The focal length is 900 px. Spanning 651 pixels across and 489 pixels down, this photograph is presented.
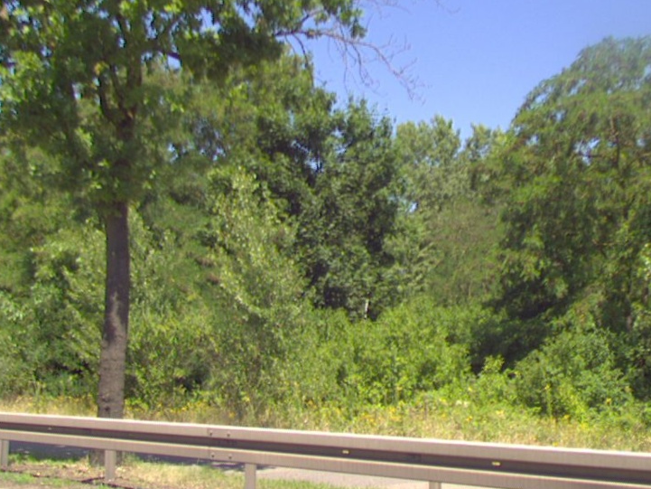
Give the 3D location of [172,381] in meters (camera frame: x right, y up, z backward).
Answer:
(-3.70, -3.22, -21.47)

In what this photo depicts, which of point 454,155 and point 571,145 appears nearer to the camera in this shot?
point 571,145

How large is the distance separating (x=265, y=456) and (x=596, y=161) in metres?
18.9

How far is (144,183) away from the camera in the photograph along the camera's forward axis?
1036cm

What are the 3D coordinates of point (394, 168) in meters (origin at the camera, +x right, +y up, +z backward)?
(2.31, 2.44, -30.96)

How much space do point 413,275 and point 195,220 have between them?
16.0 m

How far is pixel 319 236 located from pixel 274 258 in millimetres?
8704

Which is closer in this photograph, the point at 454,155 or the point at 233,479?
the point at 233,479

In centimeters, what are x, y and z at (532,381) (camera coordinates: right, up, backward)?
(429, -277, -1868)

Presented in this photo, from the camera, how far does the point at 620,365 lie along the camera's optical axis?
20168 mm

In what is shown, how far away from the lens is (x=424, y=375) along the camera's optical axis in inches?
782

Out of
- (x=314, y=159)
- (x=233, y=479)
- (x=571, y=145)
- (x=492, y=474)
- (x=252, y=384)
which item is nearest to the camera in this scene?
(x=492, y=474)

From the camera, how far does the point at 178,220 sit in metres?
28.6

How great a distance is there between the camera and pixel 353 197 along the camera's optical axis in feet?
96.9

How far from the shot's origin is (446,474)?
635 centimetres

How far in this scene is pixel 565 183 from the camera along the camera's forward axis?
24.3m

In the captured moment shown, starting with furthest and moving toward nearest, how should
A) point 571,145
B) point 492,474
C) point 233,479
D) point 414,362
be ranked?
1. point 571,145
2. point 414,362
3. point 233,479
4. point 492,474

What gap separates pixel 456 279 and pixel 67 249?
18.4m

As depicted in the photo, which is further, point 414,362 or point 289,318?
point 414,362

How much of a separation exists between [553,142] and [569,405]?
8508 mm

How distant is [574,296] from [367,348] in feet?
17.2

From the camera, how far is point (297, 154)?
1106 inches

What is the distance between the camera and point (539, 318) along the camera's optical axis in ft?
88.5
